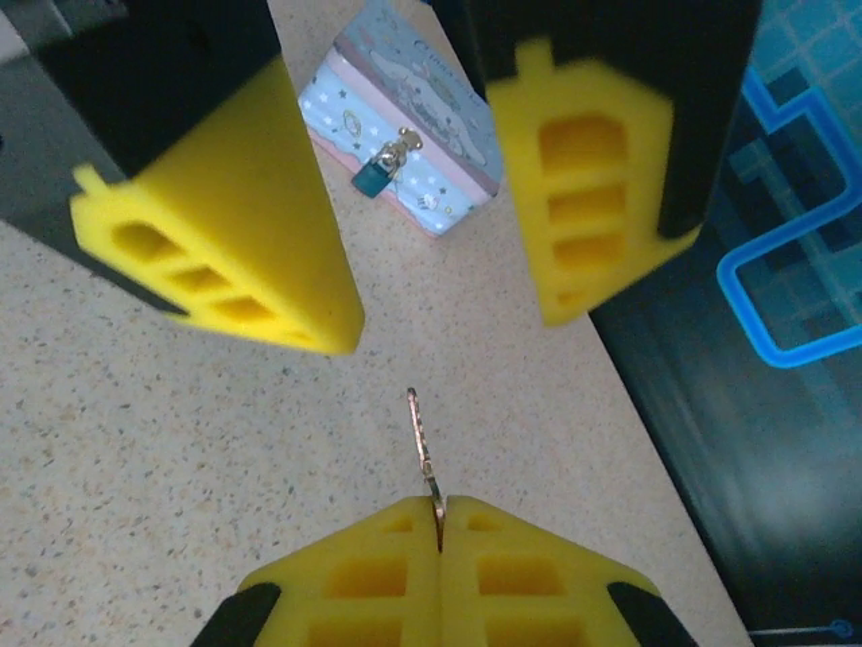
the padlock @ (379, 167) left or right of hand - left
gripper-frame up/down to the tin @ (431, 121) - 34 mm up
L/R offset from the jaws to the tin @ (431, 121) - 4 mm left
forward fingertip travel left to the tin @ (431, 121) - 391 mm
